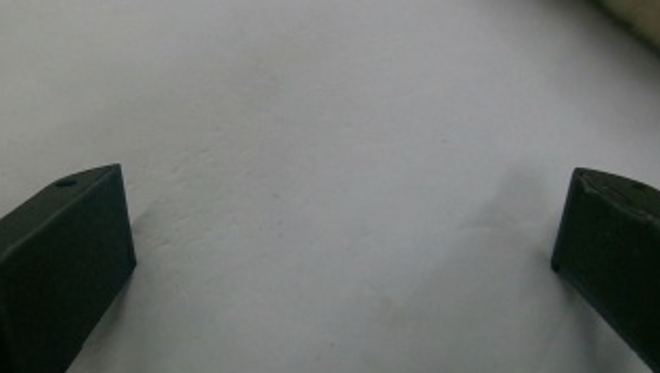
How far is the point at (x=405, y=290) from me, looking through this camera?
About 9.6 centimetres

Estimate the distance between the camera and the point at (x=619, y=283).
About 7.3 centimetres

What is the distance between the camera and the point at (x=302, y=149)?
About 10.9 centimetres

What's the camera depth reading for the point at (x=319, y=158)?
About 10.8 centimetres

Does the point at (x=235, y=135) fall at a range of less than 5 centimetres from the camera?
No

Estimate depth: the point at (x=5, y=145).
About 10.5 centimetres

